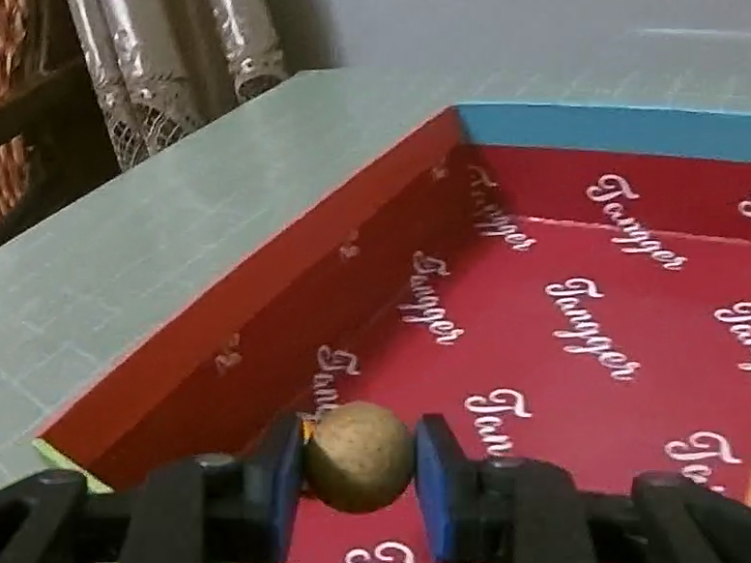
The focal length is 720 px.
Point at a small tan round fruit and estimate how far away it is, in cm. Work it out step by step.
Location: (358, 459)
Edges: (359, 402), (359, 513)
Apparent size = 513 - 402 = 111 px
Actual size ~ 2.0 cm
Distance from the camera = focal length * actual size / apparent size = 720 * 2.0 / 111 = 13.0 cm
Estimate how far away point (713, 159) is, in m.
0.262
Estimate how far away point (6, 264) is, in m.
0.449
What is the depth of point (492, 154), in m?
0.324
